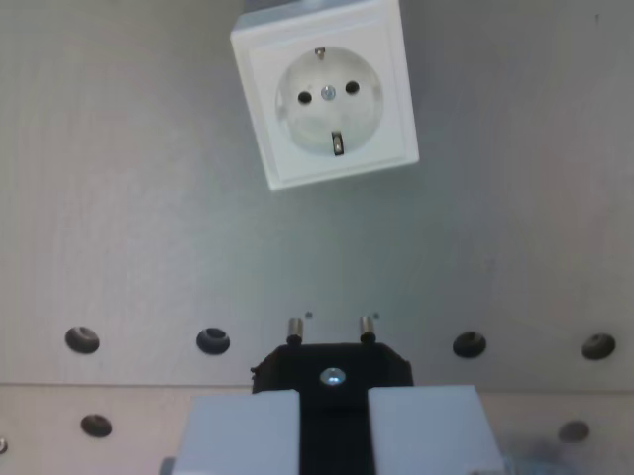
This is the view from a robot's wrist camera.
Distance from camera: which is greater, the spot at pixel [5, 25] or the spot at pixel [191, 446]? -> spot at pixel [5, 25]
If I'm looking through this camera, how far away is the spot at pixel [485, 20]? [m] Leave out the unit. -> 0.260
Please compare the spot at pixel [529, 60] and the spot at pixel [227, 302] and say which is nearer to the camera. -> spot at pixel [529, 60]
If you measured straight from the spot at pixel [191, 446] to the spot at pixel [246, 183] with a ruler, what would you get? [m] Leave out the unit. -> 0.204
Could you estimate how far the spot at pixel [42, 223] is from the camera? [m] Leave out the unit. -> 0.301
